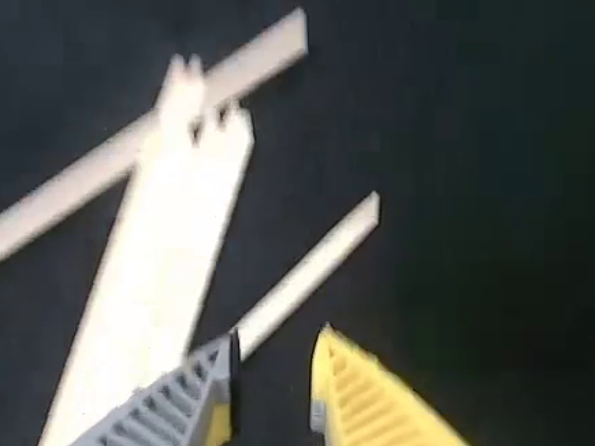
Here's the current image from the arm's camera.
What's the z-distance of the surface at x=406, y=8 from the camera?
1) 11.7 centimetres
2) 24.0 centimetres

2)

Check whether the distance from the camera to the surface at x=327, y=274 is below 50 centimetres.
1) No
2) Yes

2)

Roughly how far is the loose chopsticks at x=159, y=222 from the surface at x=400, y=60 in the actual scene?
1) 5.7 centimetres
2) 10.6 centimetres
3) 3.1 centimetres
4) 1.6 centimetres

2)

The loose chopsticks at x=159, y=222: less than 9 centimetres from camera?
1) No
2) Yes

1)

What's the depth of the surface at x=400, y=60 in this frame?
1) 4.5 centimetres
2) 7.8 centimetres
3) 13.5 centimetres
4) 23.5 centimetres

4)

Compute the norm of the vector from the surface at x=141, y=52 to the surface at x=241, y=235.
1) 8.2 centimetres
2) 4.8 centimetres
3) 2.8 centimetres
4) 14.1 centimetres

1)

